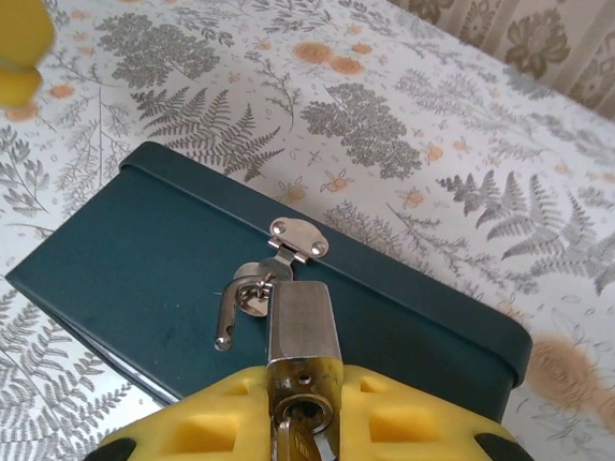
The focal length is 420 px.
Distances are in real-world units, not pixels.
Judging from the image, how far is the spot at pixel 582,271 from the spot at pixel 422,413?

297 millimeters

Check whether the spot at pixel 422,413 lies at a greater depth than the spot at pixel 88,406.

No

How far away does the spot at pixel 22,324 sit from the point where this was shot?

254 millimeters

Please tell me whether the spot at pixel 478,392 or the spot at pixel 582,271 is farther from the camera.

The spot at pixel 582,271

What distance separates the spot at pixel 454,217 from the camera?

328 millimeters

If you measured straight from the spot at pixel 88,406 to the spot at pixel 31,290 with a ruler, what would you get?

125 millimeters

Depth of the spot at pixel 31,290 from the viewer?

137 millimeters

